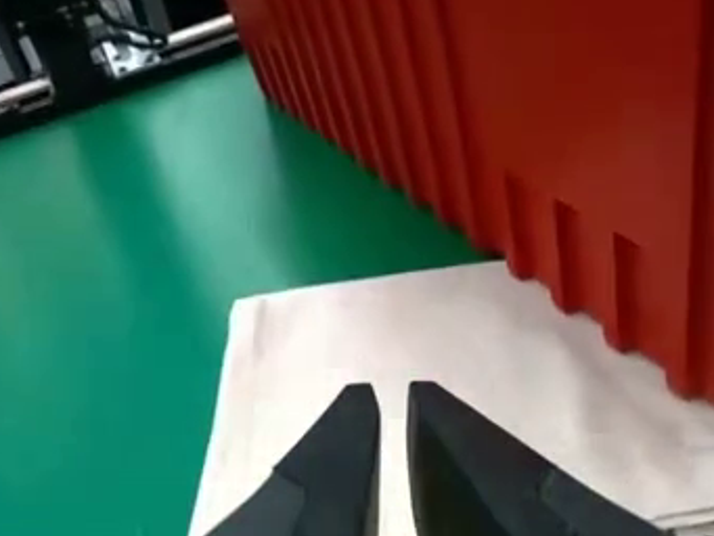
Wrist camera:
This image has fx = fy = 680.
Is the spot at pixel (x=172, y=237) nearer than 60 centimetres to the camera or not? Yes.
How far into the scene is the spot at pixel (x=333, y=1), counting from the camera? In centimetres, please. The camera is 39.7 centimetres from the spot at pixel (x=333, y=1).
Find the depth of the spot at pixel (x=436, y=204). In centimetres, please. About 39.0 centimetres from the camera.
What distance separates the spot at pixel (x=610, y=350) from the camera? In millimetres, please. Around 290 millimetres.
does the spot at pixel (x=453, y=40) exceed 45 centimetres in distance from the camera No.
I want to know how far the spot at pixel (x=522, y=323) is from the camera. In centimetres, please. 31.5 centimetres or so.
